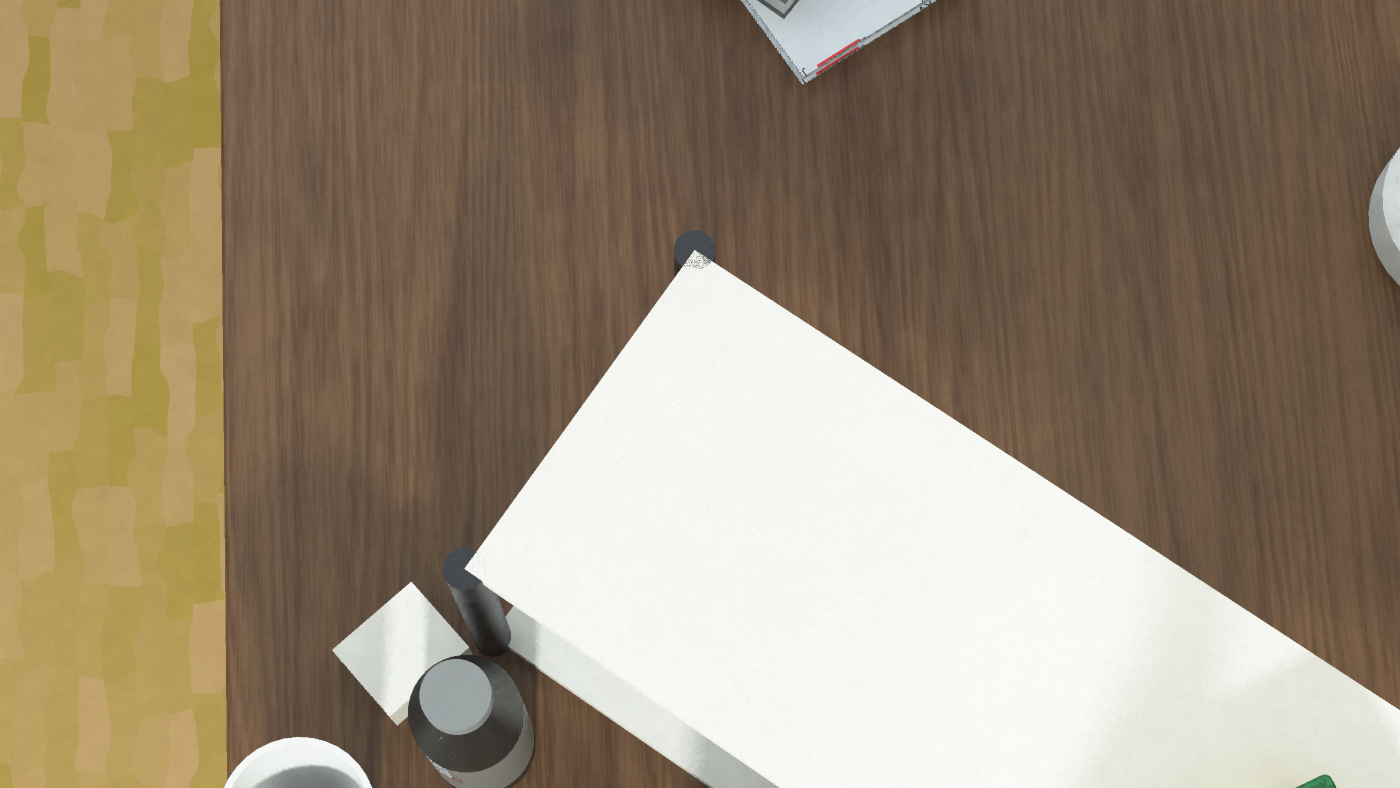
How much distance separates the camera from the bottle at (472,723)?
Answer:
approx. 4 ft
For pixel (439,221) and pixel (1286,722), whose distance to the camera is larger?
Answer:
pixel (439,221)
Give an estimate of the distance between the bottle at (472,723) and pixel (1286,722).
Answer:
approx. 1 ft
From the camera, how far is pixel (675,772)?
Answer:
approx. 4 ft
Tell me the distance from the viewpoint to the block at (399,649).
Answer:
approx. 4 ft
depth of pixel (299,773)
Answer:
approx. 4 ft
